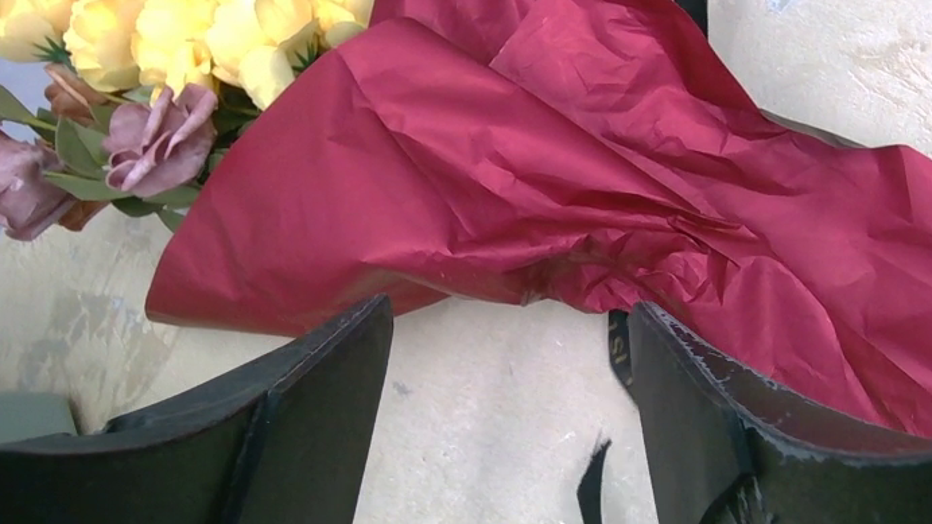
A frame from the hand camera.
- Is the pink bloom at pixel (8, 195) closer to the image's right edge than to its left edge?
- no
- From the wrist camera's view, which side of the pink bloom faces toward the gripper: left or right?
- right
